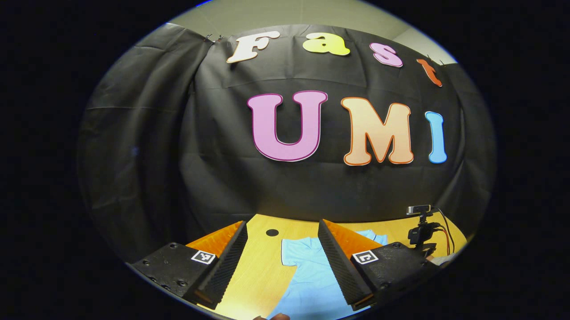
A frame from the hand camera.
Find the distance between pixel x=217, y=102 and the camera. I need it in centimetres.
57.1 centimetres

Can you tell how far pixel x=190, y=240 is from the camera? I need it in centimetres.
61.3 centimetres

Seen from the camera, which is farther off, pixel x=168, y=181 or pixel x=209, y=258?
Pixel x=168, y=181

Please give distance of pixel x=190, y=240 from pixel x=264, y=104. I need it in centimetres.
96.8 centimetres

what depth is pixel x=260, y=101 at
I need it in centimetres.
53.2 centimetres

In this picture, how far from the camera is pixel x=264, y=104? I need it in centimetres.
52.9 centimetres

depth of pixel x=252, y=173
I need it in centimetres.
60.0 centimetres

